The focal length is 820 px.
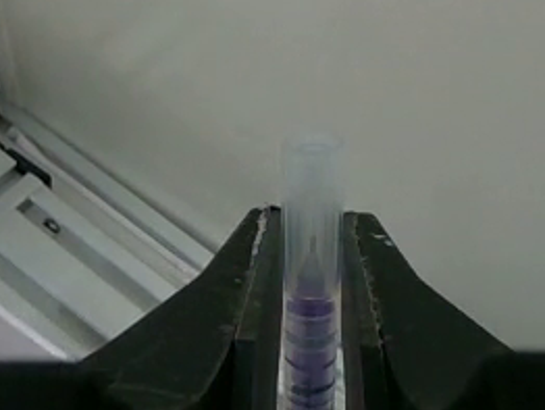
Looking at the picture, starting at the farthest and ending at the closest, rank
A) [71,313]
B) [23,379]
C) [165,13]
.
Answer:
[71,313], [165,13], [23,379]

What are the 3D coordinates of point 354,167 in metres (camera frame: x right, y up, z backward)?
(0.034, 0.016, -0.340)

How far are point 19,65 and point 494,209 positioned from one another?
274mm

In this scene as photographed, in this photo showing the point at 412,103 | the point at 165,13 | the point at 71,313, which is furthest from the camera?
the point at 71,313

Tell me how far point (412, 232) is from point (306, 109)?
69mm

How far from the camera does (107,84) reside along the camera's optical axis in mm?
408

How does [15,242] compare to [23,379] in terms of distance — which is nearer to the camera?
[23,379]

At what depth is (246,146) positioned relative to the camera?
0.374 metres

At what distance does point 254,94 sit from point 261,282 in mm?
244

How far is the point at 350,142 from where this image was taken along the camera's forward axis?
33.0cm

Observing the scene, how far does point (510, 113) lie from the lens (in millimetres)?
273

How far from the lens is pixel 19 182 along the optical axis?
421mm

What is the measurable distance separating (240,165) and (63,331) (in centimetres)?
11.0

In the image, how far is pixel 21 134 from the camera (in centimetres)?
46.5

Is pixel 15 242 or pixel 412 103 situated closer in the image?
pixel 412 103

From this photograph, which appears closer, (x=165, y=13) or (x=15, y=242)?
(x=165, y=13)

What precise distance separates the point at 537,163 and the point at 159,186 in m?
0.221

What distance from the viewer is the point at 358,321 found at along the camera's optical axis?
0.313 ft

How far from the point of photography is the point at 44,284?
39.6 centimetres

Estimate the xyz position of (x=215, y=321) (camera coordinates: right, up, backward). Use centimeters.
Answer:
(-0.6, -1.3, -9.5)

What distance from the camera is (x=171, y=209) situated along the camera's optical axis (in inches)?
17.56

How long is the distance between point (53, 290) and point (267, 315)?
302 millimetres

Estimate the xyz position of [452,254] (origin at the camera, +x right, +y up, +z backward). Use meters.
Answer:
(0.075, -0.020, -0.341)
